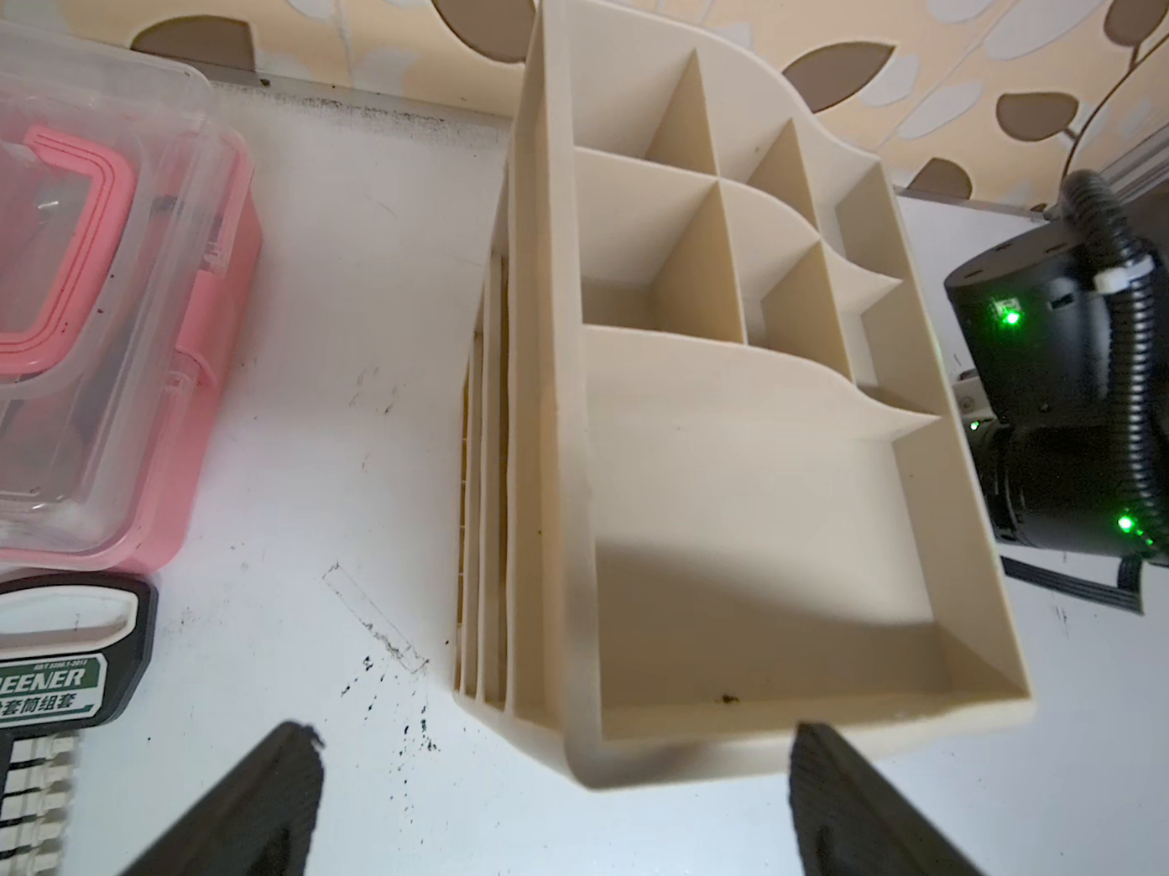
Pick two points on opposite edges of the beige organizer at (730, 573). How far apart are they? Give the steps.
Physical size ≈ 21.4 cm
Edge pixels: (630, 9), (757, 771)
Apparent size = √((757 − 630)² + (771 − 9)²) = 773 px
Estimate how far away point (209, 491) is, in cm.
36.1
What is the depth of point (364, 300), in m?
0.43
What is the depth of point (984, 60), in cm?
53.2
